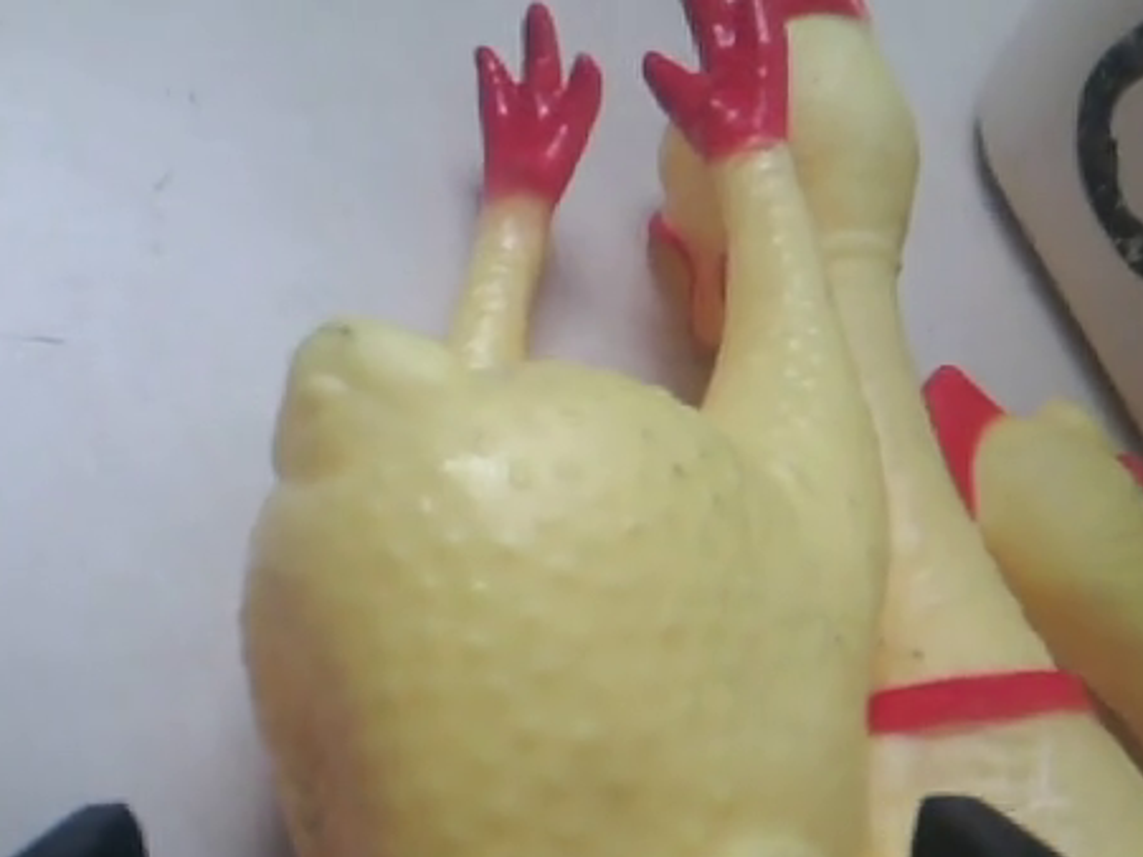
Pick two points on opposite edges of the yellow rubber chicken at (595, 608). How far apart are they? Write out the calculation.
True size: about 8.0 cm
Endpoints: (244, 608), (880, 608)
Size in pixels = 880 - 244 = 636 px
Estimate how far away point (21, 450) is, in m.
0.20
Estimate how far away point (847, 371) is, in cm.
18.7
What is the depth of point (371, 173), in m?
0.26
